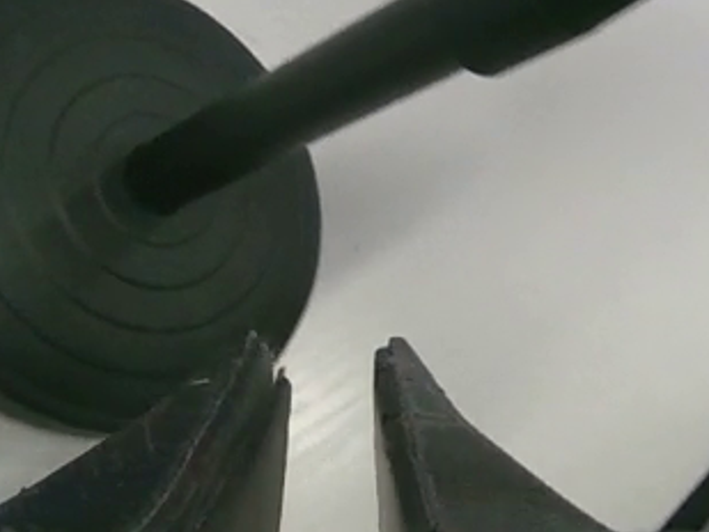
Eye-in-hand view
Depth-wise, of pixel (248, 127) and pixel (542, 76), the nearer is pixel (248, 127).
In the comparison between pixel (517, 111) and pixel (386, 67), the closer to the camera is pixel (386, 67).
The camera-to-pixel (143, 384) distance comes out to 228 mm.
